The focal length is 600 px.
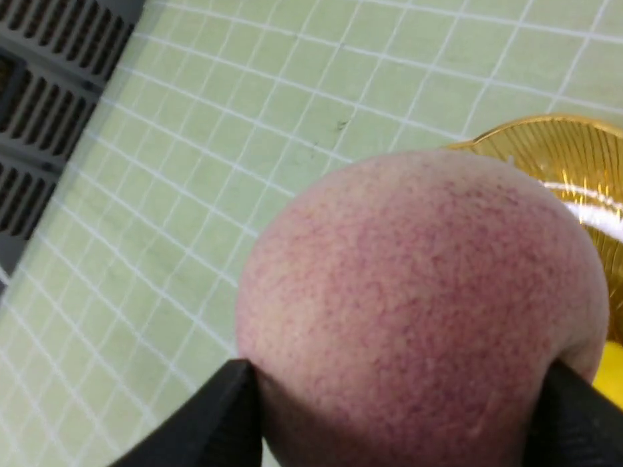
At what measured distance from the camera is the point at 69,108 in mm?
652

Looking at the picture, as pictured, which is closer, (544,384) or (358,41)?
(544,384)

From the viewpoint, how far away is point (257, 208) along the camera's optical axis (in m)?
0.456

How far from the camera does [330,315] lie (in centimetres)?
9.0

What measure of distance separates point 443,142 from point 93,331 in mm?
329

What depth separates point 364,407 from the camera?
3.40 inches

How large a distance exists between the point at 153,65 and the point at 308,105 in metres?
0.206

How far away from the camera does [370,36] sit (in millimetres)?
451

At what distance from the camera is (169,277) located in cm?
48.1

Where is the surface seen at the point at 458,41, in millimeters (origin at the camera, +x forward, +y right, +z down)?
(404, 99, -130)

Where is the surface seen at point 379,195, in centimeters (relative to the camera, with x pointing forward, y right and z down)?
(9.8, 1.1, -0.6)

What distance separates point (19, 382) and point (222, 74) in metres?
0.327

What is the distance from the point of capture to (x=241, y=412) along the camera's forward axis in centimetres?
9.3

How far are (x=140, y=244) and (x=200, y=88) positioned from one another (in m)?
0.146

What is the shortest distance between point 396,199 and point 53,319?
0.526 meters

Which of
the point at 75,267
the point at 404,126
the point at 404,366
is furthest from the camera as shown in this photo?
the point at 75,267

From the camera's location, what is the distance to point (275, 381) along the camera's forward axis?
9.5 cm

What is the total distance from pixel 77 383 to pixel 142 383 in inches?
3.33

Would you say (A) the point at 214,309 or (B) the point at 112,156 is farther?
(B) the point at 112,156

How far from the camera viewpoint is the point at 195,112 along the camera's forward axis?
1.761 feet

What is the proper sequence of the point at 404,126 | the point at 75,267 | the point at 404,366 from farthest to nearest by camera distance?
the point at 75,267 > the point at 404,126 > the point at 404,366

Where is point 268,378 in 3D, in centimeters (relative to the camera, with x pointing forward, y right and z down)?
(9.6, -0.7, 2.3)

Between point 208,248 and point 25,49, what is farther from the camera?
point 25,49
